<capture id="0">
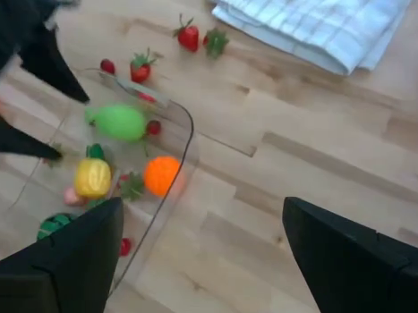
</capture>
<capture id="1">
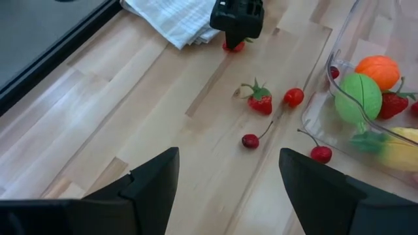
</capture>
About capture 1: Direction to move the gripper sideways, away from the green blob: left.
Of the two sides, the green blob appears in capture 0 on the left.
